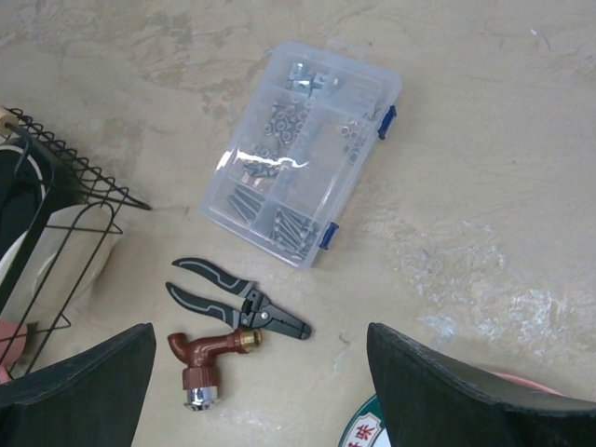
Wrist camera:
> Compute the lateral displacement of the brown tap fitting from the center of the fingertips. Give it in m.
0.065 to the left
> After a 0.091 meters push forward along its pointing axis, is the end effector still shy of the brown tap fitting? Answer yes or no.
Yes.
